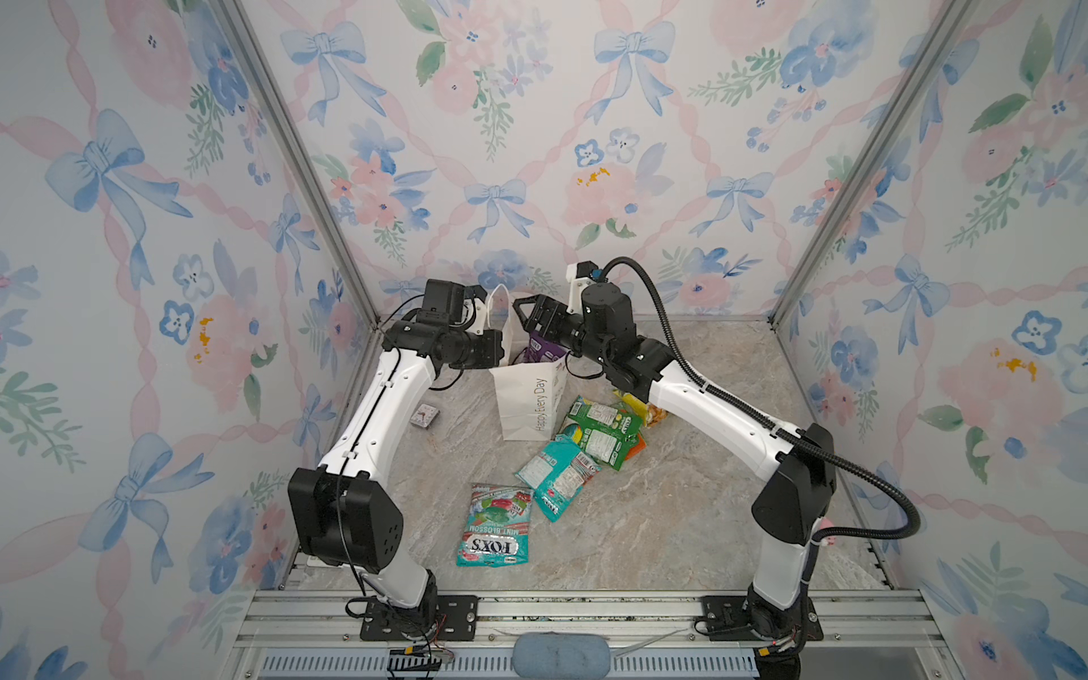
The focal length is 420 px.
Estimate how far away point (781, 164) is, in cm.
92.8
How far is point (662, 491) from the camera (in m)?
0.91
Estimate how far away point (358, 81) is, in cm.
80.1
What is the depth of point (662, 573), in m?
0.81
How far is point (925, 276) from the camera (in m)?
0.78
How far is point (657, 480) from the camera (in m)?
0.92
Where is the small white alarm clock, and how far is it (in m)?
(426, 415), 0.998 m
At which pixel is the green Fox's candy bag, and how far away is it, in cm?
(607, 432), 94.6 cm
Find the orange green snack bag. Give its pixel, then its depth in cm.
(641, 445), 95.1 cm
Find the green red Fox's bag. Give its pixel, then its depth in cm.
(497, 531), 83.1 cm
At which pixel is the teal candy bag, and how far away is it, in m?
(561, 472), 0.897 m
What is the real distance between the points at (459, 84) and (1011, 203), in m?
0.93
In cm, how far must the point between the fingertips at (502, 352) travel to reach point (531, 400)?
11.4
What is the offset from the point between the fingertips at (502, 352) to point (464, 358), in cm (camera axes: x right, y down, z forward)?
-4.6, 1.3, -13.6
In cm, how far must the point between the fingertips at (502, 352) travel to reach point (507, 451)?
26.1
